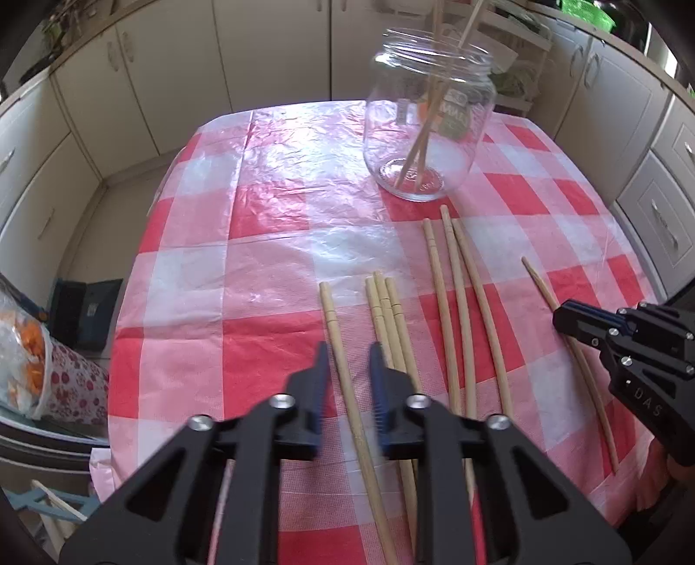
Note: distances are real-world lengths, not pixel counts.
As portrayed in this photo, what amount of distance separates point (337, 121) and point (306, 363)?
24.7cm

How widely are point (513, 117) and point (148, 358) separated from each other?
51.2 centimetres

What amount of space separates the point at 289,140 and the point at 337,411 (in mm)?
233

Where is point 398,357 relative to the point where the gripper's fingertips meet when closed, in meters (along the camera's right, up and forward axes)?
(0.027, -0.003, 0.000)

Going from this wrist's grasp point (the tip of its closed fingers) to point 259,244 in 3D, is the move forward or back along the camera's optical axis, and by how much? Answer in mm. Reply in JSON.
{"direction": "forward", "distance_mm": 34}

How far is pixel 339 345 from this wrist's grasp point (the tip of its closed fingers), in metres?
0.005

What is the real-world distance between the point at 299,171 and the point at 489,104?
6.02 inches

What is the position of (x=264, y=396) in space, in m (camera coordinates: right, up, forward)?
(-0.039, -0.055, 0.118)

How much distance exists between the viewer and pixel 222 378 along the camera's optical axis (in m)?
0.120

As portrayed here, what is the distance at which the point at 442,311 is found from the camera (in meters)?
0.143

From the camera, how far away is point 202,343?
0.129 metres

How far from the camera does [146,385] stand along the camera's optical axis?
0.111 m

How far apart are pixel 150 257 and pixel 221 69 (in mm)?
908

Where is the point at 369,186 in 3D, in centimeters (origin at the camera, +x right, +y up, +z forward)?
(1.9, 7.4, 19.7)

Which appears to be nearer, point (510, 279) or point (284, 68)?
point (510, 279)

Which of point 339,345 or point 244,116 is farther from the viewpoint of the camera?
point 244,116

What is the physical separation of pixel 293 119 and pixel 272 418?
0.287 meters

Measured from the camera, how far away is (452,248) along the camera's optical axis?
0.542 feet

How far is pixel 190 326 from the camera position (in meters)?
0.133

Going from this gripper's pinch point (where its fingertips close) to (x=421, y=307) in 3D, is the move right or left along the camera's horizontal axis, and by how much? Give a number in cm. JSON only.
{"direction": "right", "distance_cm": 4.3}

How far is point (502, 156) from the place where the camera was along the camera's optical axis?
0.236 m

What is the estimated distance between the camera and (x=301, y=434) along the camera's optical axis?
0.064 meters

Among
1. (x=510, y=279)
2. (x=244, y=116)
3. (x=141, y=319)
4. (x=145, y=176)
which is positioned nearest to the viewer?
(x=141, y=319)

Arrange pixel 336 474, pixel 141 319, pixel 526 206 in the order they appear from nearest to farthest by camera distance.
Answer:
pixel 336 474, pixel 141 319, pixel 526 206

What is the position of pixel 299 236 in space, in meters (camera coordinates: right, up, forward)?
(-0.030, 0.030, 0.169)

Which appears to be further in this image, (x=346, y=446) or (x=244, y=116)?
(x=244, y=116)

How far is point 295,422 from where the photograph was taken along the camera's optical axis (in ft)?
0.226
